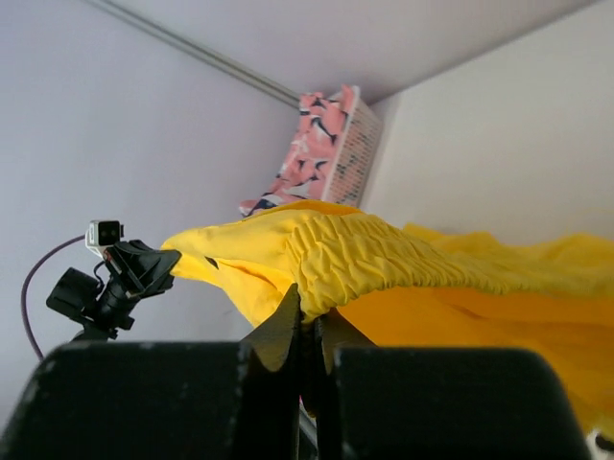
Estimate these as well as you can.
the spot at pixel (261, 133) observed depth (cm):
100.9
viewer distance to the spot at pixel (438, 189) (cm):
62.4
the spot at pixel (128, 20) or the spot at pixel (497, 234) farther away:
spot at pixel (128, 20)
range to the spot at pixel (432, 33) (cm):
61.7
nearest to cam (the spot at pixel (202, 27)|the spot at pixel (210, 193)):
spot at pixel (202, 27)
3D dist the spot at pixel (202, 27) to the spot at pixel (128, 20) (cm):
17.6
